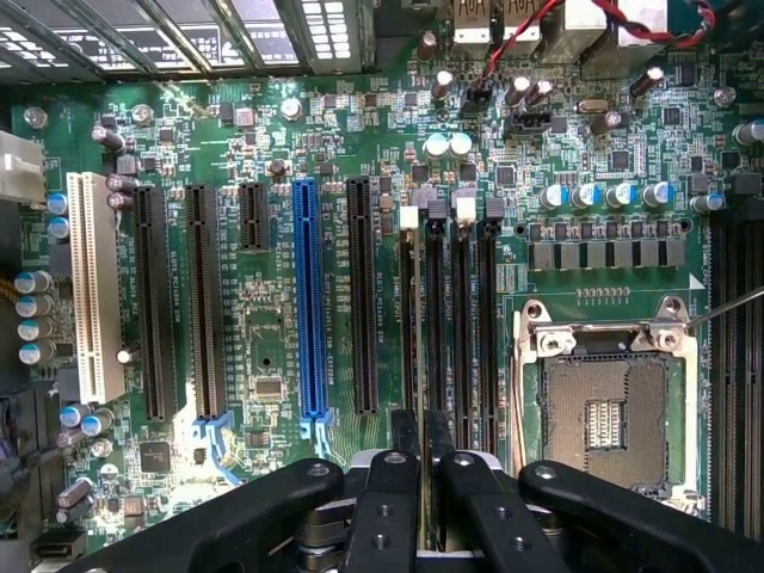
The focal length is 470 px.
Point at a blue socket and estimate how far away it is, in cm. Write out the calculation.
Pixel: (312, 300)
Edges: (305, 179), (315, 420)
Size in pixels = sqrt((315 - 305)**2 + (420 - 179)**2) = 241 px
True size ~ 9.1 cm
Distance from the camera = focal length * true size / size in pixels = 470 * 9.1 / 241 = 17.7 cm
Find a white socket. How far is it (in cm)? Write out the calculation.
Pixel: (94, 288)
Edges: (89, 172), (102, 403)
Size in pixels = sqrt((102 - 89)**2 + (403 - 172)**2) = 231 px
True size ~ 8.4 cm
Distance from the camera = focal length * true size / size in pixels = 470 * 8.4 / 231 = 17.1 cm
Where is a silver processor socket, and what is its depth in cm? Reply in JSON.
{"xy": [603, 412], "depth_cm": 18.7}
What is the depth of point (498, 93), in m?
0.18
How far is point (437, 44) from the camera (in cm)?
17.9
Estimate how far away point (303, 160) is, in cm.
18.3
